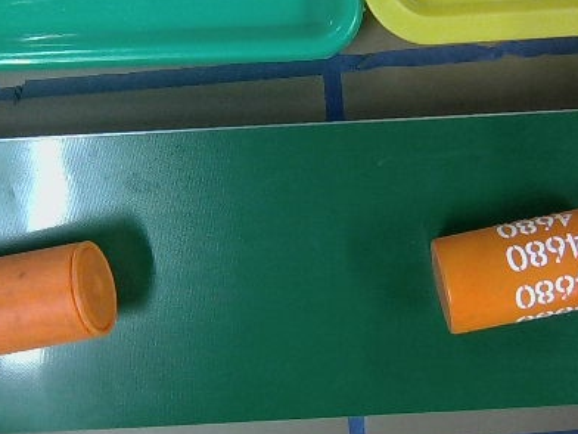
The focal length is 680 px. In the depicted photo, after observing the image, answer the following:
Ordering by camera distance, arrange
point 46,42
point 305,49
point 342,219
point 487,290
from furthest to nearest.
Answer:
point 46,42 > point 305,49 > point 342,219 > point 487,290

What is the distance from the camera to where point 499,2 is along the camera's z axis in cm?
37.7

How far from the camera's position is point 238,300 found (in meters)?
0.343

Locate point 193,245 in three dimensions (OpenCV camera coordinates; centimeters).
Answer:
(-4.7, 1.4, 34.1)

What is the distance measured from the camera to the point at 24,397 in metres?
0.359

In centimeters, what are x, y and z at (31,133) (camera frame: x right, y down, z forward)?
(-14.8, -4.8, 40.8)

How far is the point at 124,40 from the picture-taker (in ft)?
1.255

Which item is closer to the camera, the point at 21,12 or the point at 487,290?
the point at 487,290

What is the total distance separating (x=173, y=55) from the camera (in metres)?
0.370

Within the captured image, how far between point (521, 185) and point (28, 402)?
0.272 m

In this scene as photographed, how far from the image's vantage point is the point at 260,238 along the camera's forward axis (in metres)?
0.338

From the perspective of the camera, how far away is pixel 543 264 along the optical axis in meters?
0.299

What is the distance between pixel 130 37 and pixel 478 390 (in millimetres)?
266

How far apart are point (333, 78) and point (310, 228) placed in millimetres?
102

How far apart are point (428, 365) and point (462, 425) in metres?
0.103

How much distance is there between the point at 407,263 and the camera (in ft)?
1.098

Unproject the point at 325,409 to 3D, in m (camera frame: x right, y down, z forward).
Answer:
(0.018, 0.099, 0.347)

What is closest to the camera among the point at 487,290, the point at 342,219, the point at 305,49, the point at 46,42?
the point at 487,290

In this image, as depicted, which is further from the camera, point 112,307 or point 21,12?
point 21,12

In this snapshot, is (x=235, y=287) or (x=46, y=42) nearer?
(x=235, y=287)

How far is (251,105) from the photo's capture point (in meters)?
0.397

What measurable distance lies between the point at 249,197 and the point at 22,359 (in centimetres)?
14.4

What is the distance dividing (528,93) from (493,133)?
8.1 centimetres
